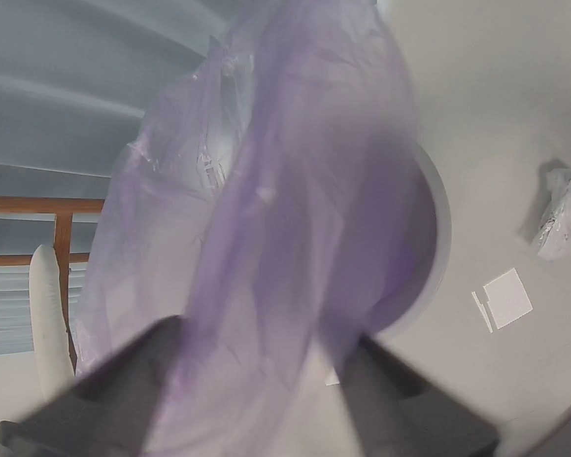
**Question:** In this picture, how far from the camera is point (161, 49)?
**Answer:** 32.9 centimeters

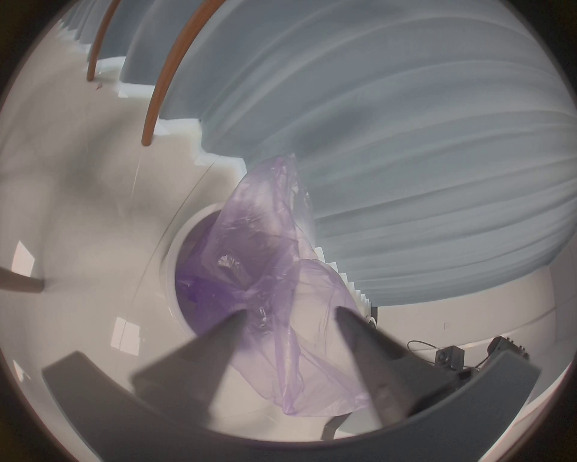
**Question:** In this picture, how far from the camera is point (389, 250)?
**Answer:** 67.2 centimeters

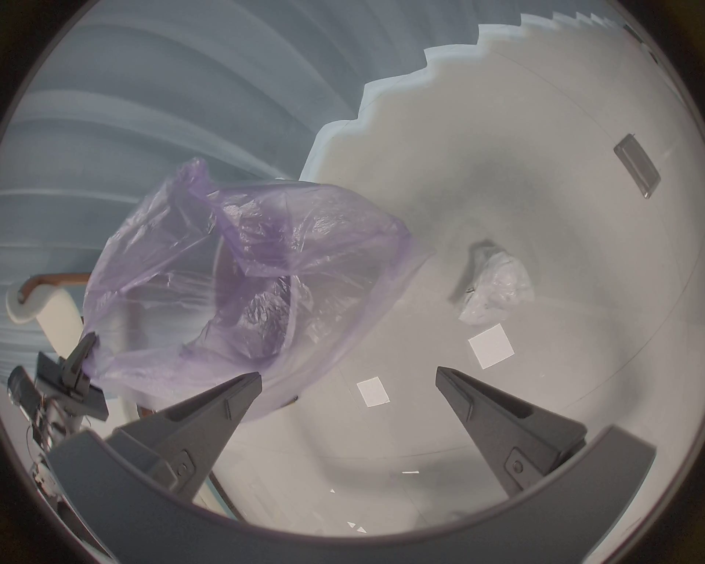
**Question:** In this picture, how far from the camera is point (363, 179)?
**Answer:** 39.9 centimeters

